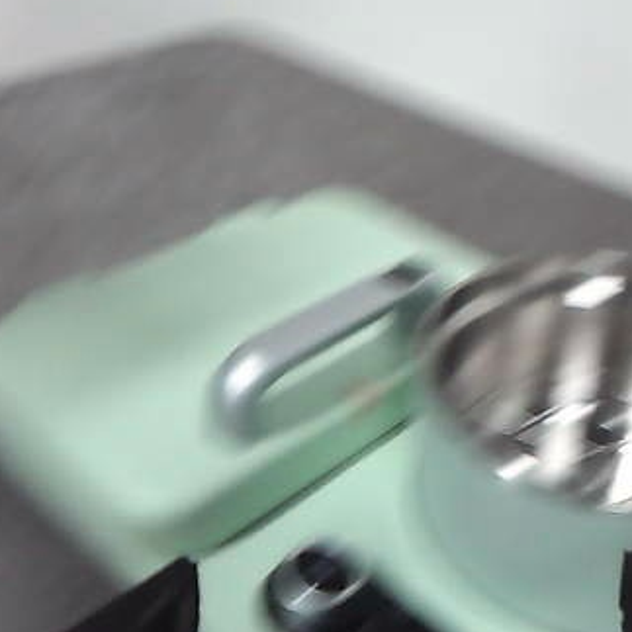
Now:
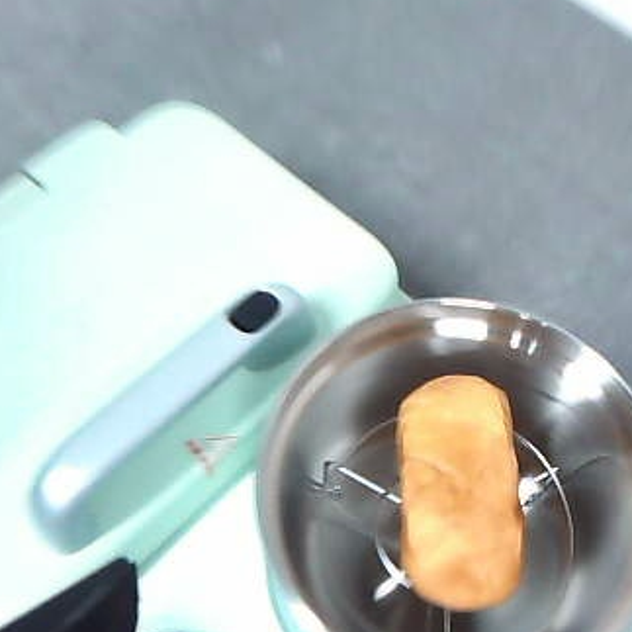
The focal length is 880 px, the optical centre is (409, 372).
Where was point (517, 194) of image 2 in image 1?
hidden
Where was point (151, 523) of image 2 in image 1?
[312, 441]
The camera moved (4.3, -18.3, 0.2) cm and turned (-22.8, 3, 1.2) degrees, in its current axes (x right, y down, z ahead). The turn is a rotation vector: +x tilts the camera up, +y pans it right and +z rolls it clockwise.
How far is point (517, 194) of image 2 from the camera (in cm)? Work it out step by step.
In image 1: hidden, so can't triangulate
Depth ≈ 57.7 cm
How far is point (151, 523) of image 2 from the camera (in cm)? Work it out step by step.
In image 1: (312, 441)
Lens distortion: small
With the camera's turn undone = (312, 441) rotated by (22.8, -3, -1.2) degrees = (256, 83)
Disparity in y = 83 - 523 = -440 px
Pixels from centre = 83 - 372 = -289 px
Depth = (focal length * move down - pixels from centre * move ahead) / disparity = (880 * (-18.3) - (-289) * 0.2) / (-440) = (-16104 - (-57.8)) / (-440) = -16046.2 / (-440) = 36.5 cm
